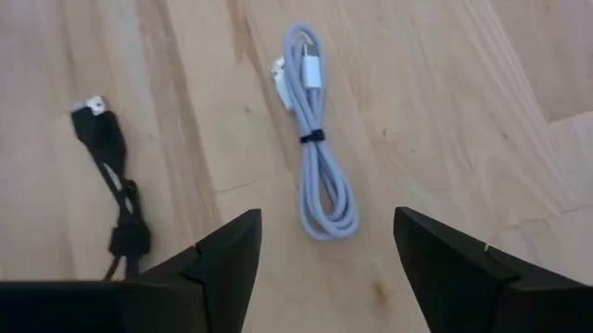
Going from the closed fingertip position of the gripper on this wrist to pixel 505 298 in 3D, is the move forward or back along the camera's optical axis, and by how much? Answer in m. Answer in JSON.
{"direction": "back", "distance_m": 0.053}

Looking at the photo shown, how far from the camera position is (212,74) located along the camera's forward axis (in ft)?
0.61

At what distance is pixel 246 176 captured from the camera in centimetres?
17.2

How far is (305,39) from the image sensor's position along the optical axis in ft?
0.59

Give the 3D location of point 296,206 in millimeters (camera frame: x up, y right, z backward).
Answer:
(-21, -1, -166)

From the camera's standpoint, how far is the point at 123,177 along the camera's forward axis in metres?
0.17

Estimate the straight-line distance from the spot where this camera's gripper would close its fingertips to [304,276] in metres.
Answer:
0.07

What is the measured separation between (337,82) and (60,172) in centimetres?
18.2

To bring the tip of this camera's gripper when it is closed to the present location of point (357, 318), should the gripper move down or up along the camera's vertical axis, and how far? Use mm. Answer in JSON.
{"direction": "down", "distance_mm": 59}

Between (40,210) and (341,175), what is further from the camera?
(40,210)

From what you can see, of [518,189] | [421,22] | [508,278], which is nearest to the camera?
[508,278]

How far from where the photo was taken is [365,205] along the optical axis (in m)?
0.16

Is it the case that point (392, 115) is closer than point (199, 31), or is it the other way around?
point (392, 115)

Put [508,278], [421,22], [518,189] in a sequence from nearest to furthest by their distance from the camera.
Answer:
[508,278] → [518,189] → [421,22]

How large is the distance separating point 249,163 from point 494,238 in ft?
0.45

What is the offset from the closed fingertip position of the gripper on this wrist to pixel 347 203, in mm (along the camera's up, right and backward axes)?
(0, 16, -47)

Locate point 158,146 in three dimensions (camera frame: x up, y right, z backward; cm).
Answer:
(1.3, -8.5, -18.2)

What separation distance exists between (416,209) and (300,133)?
7.4cm

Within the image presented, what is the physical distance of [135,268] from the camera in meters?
0.16

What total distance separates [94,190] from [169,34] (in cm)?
11.0

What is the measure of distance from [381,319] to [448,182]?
8.0 centimetres

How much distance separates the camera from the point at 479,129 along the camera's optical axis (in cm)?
16.0

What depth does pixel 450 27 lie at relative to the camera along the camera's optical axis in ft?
0.56

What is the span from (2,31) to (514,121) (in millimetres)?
338

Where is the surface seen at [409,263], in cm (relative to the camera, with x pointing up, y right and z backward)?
(-3.0, 3.5, -9.4)

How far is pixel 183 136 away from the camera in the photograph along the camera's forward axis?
18.1 cm

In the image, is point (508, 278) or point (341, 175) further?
point (341, 175)
